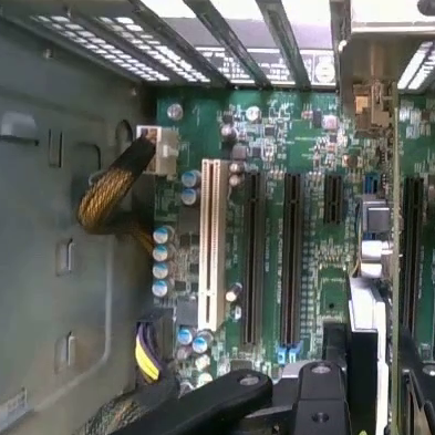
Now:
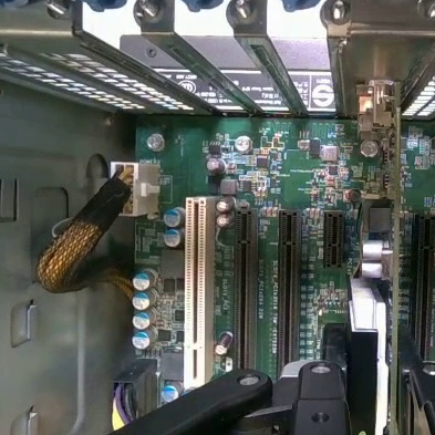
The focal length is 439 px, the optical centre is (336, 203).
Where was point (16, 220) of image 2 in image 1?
[60, 167]
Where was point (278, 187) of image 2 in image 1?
[284, 153]
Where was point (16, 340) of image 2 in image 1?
[59, 270]
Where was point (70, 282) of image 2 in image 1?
[105, 224]
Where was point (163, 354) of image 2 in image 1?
[178, 303]
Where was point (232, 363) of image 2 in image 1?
[241, 311]
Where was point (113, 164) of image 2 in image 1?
[139, 127]
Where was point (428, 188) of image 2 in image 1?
[418, 155]
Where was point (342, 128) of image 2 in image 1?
[342, 101]
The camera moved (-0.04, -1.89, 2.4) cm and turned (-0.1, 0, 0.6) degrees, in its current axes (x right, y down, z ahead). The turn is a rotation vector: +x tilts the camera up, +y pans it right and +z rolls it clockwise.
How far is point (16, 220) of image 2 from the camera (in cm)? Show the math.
Match in image 1: (60, 167)
Lens distortion: too large to triangulate
Depth: about 14.3 cm
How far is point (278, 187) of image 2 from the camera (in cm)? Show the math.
Match in image 1: (284, 153)
Lens distortion: small
Corrected for the turn = (284, 153) rotated by (0.1, 0, -0.6) degrees = (283, 153)
Disparity in y = 153 - 187 = -34 px
Pixels from centre = 153 - 203 = -50 px
Depth = (focal length * move down - pixels from centre * move ahead) / disparity = (439 * (-1.89) - (-50) * 2.4) / (-34) = (-829.71 - (-120)) / (-34) = -709.71 / (-34) = 20.9 cm
